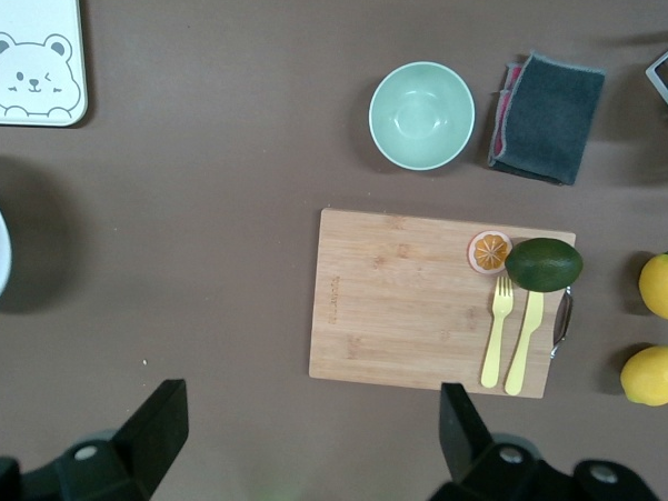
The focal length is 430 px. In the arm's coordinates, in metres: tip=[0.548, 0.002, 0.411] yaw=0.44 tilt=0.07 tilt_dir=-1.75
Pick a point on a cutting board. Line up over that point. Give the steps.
Cutting board: pixel (404, 307)
Going straight down, the gripper lands at: (347, 229)
Offset right in the image ≈ 0.073 m
Offset up in the image ≈ -0.105 m
Image right, in the arm's axes = (cos(yaw), sin(yaw)) = (cos(0.44), sin(0.44)) = (0.905, 0.426)
Image up, in the arm's axes = (-sin(yaw), cos(yaw)) = (-0.426, 0.905)
Move = offset right × image right + offset up × image up = 0.073 × (0.905, 0.426) + (-0.105) × (-0.426, 0.905) = (0.111, -0.064) m
Target = tip + move = (0.548, 0.002) + (0.111, -0.064) = (0.659, -0.062) m
Length of the move = √(0.111² + (-0.064)²) = 0.128 m
Lined up already (within 0.02 m)? 0.128 ≥ 0.02, so no
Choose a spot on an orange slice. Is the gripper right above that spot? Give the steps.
Orange slice: pixel (488, 251)
Going straight down, the gripper lands at: (347, 229)
Offset right in the image ≈ 0.180 m
Offset up in the image ≈ -0.029 m
Image right, in the arm's axes = (cos(yaw), sin(yaw)) = (cos(0.44), sin(0.44)) = (0.905, 0.426)
Image up, in the arm's axes = (-sin(yaw), cos(yaw)) = (-0.426, 0.905)
Move = offset right × image right + offset up × image up = 0.180 × (0.905, 0.426) + (-0.029) × (-0.426, 0.905) = (0.175, 0.050) m
Target = tip + move = (0.548, 0.002) + (0.175, 0.050) = (0.723, 0.052) m
Length of the move = √(0.175² + 0.050²) = 0.182 m
Lined up (within 0.02 m)? 0.182 ≥ 0.02, so no
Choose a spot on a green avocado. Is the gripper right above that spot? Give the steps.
Green avocado: pixel (541, 264)
Going straight down, the gripper lands at: (347, 229)
Offset right in the image ≈ 0.226 m
Offset up in the image ≈ -0.034 m
Image right, in the arm's axes = (cos(yaw), sin(yaw)) = (cos(0.44), sin(0.44)) = (0.905, 0.426)
Image up, in the arm's axes = (-sin(yaw), cos(yaw)) = (-0.426, 0.905)
Move = offset right × image right + offset up × image up = 0.226 × (0.905, 0.426) + (-0.034) × (-0.426, 0.905) = (0.219, 0.066) m
Target = tip + move = (0.548, 0.002) + (0.219, 0.066) = (0.767, 0.068) m
Length of the move = √(0.219² + 0.066²) = 0.229 m
Lined up (within 0.02 m)? 0.229 ≥ 0.02, so no
